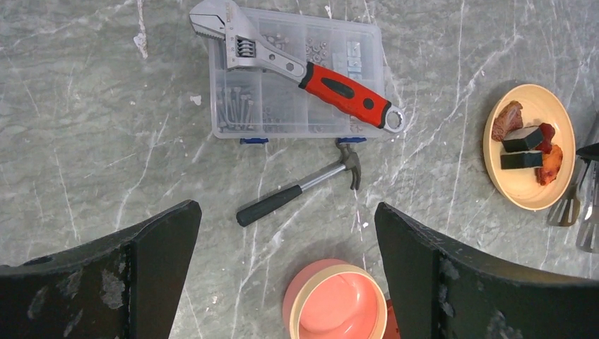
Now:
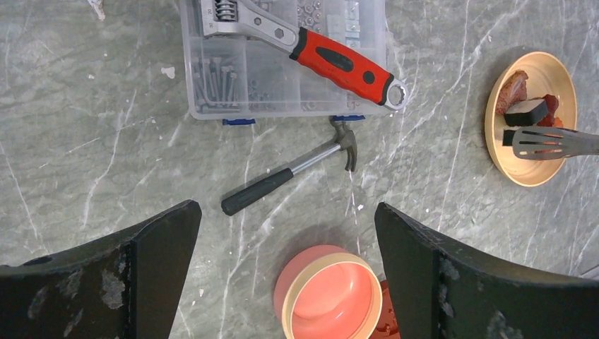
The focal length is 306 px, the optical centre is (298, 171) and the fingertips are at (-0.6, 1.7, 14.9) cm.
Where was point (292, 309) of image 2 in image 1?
[298, 319]
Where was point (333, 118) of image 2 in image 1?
[338, 140]
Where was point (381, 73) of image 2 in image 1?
[379, 100]
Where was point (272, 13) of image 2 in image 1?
[284, 51]
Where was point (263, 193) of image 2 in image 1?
[274, 206]
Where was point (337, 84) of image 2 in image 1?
[341, 109]
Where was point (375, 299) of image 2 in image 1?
[380, 315]
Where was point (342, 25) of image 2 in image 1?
[345, 61]
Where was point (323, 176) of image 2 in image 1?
[330, 194]
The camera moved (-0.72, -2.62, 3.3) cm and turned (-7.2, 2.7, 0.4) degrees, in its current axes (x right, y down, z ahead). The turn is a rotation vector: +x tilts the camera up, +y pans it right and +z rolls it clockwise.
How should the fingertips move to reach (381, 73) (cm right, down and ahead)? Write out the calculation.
In image 1: (379, 100)
Lens distortion: small
With the camera's turn undone = (379, 100) rotated by (7.2, -2.7, -0.4) degrees = (366, 59)
Parallax in x = 366 - 381 = -15 px
Pixels from centre = 366 - 298 = 68 px
Depth = (focal length * move right - pixels from centre * move ahead) / parallax = (306 * (-0.72) - 68 * 3.3) / (-15) = (-220.32 - 224.4) / (-15) = -444.72 / (-15) = 29.6 cm
Right of the camera = (x - centre x) * depth / focal length = (381 - 298) * 29.6 / 306 = 8.0 cm
Down from the camera = (y - centre y) * depth / focal length = (73 - 171) * 29.6 / 306 = -9.5 cm
From the fingertips = (right, down, depth) - fingertips = (8.0, -9.5, 29.6) - (-0.6, 1.7, 14.9) = (8.6, -11.2, 14.7) cm
Would the fingertips close on that exact spot? no
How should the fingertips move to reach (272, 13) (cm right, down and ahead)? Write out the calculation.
In image 1: (284, 51)
Lens distortion: small
With the camera's turn undone = (284, 51) rotated by (7.2, -2.7, -0.4) degrees = (267, 4)
Parallax in y = 4 - 13 = -9 px, too small to triangulate
Estimated depth ≈ 27.3 cm
Right of the camera = (x - centre x) * depth / focal length = (272 - 298) * 27.3 / 306 = -2.3 cm
Down from the camera = (y - centre y) * depth / focal length = (13 - 171) * 27.3 / 306 = -14.1 cm
From the fingertips = (right, down, depth) - fingertips = (-2.3, -14.1, 27.3) - (-0.6, 1.7, 14.9) = (-1.7, -15.8, 12.4) cm
Would the fingertips close on that exact spot? no
